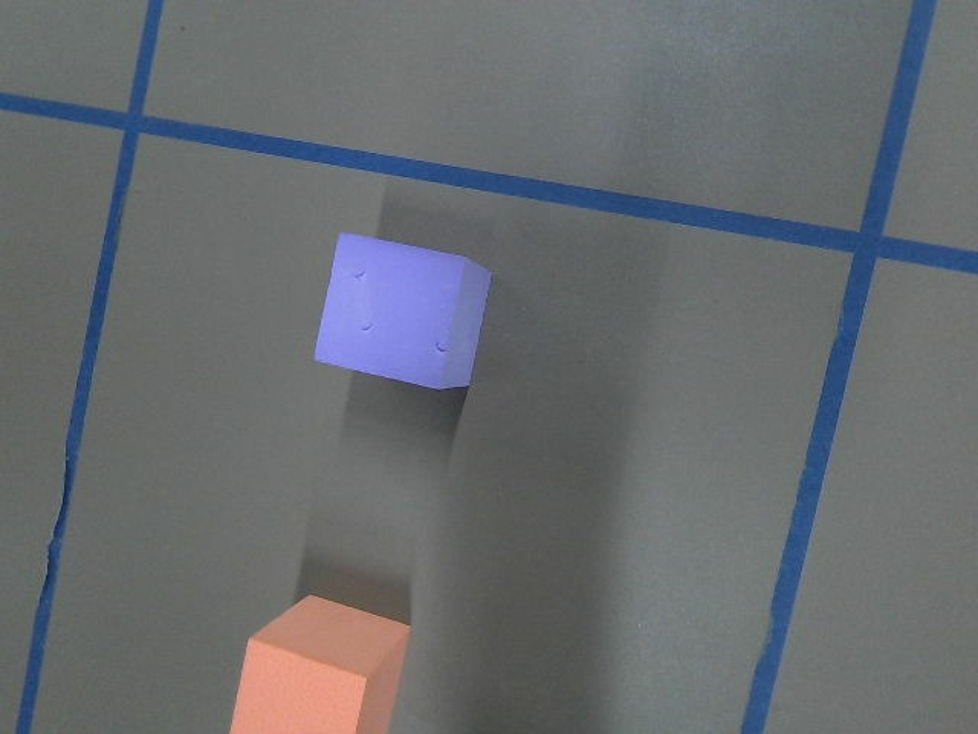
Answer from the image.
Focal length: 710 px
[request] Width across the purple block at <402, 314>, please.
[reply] about 8 centimeters
